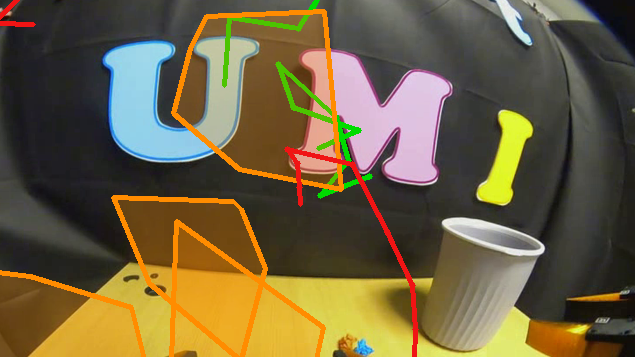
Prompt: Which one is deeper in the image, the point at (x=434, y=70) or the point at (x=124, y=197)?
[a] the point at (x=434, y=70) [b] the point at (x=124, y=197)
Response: a

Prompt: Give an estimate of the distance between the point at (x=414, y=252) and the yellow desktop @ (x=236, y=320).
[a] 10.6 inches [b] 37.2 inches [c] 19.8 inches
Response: c

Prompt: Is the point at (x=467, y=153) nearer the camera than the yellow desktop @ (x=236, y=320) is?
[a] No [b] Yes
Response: a

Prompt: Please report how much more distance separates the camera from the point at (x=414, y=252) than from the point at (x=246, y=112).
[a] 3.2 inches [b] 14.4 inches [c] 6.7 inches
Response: c

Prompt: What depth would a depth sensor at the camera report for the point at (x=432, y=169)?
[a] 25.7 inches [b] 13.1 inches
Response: a

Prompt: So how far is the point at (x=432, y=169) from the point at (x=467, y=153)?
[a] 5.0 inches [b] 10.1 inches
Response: a

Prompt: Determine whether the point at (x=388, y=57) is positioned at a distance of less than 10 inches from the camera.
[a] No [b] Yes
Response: a

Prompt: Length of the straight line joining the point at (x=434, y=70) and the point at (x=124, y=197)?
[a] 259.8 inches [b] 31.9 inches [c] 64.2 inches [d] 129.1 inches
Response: b

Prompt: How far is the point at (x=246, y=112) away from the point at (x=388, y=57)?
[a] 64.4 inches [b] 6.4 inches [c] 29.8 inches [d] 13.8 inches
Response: d

